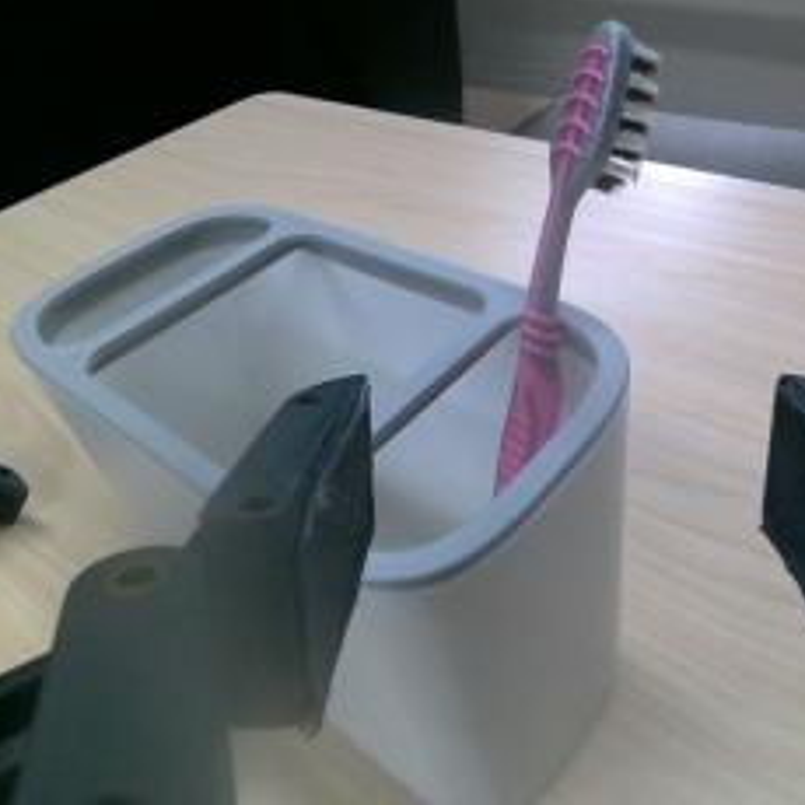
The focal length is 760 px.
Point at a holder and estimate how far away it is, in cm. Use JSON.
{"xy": [498, 561], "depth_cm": 12.4}
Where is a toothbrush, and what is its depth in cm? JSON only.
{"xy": [547, 281], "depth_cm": 15.6}
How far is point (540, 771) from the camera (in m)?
0.189
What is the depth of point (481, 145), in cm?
52.0
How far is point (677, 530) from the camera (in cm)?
25.9
